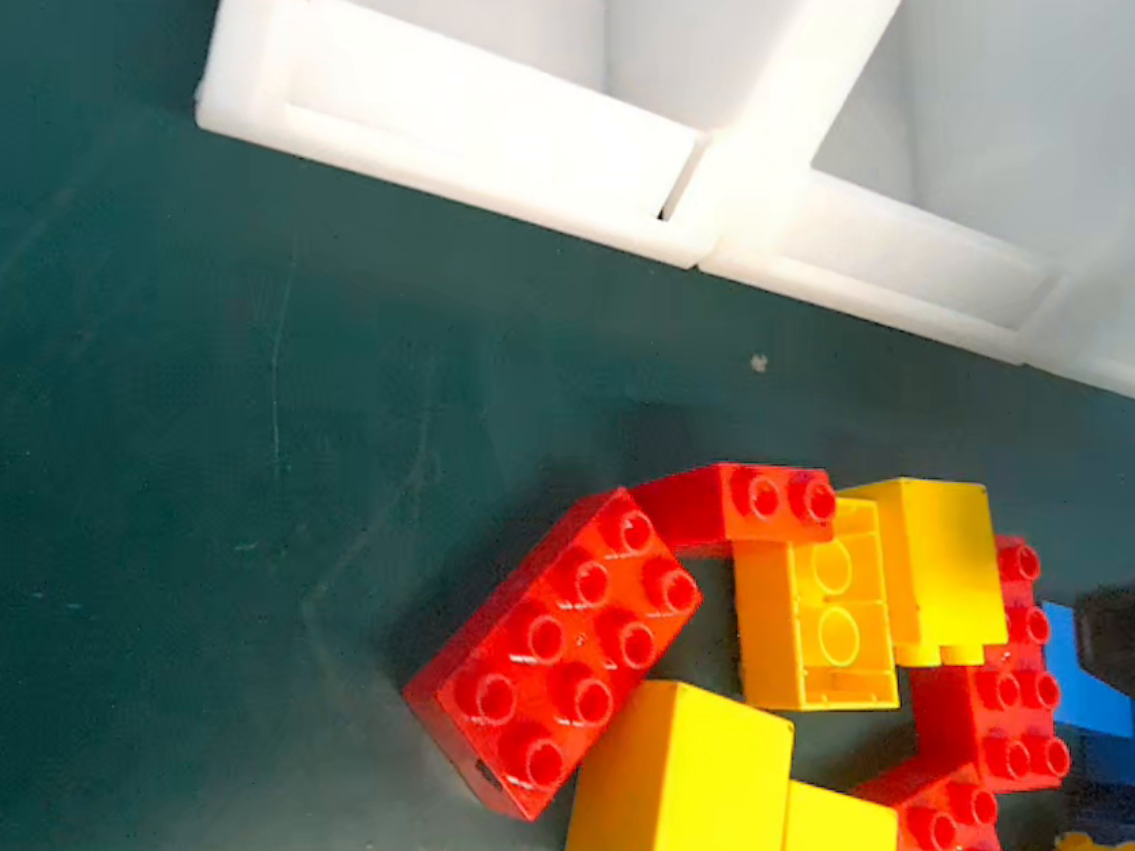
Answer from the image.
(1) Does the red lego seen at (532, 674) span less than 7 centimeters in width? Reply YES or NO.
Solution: YES.
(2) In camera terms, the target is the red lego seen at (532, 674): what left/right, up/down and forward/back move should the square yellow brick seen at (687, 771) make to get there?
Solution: 3.1 centimeters left, then 1.7 centimeters up, then 0.3 centimeters forward.
